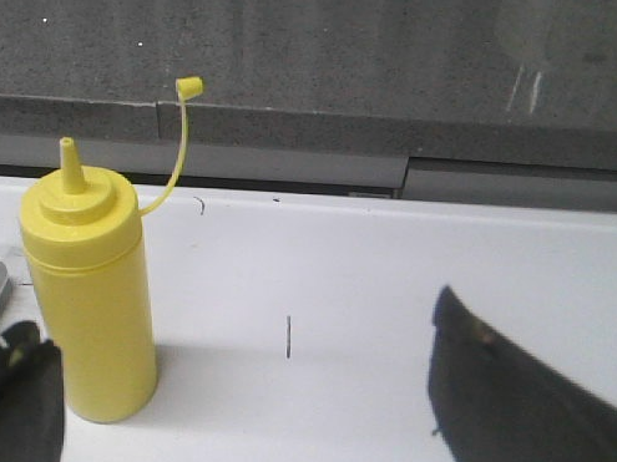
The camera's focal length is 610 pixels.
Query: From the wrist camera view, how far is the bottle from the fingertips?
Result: 7.8 inches
